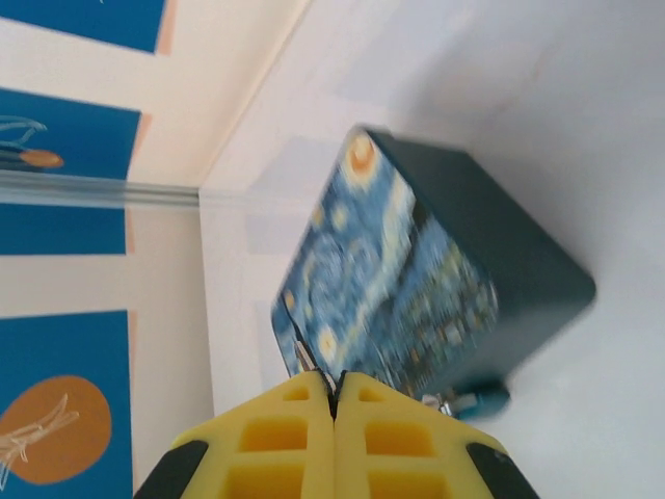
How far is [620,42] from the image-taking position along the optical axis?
0.581 ft

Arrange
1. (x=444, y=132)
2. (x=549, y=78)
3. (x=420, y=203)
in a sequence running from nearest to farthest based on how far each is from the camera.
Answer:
(x=420, y=203), (x=549, y=78), (x=444, y=132)

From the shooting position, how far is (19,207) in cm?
72.3

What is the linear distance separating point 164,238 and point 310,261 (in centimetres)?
66.5

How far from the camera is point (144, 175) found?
0.782 metres

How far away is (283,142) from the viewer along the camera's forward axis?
47.7cm

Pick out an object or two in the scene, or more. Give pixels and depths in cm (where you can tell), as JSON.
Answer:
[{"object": "key", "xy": [303, 357]}, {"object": "tin", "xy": [416, 270], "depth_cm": 17.8}, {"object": "padlock", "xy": [483, 398], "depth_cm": 20.8}]

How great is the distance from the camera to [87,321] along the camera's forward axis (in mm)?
727

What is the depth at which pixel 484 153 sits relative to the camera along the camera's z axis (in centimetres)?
23.8

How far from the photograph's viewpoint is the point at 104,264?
767 mm

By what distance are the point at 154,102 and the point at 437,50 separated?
1.486 feet

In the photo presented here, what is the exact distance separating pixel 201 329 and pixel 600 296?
2.466 ft

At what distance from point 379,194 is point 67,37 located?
0.459 metres

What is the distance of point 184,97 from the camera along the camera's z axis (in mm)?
573

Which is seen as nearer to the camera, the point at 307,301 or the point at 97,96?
the point at 307,301

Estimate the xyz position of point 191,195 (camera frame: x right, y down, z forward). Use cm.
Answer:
(-29.7, -11.5, 87.2)

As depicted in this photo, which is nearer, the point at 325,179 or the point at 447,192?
the point at 447,192

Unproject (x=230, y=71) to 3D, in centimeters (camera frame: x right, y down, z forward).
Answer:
(-13.2, -23.5, 53.5)
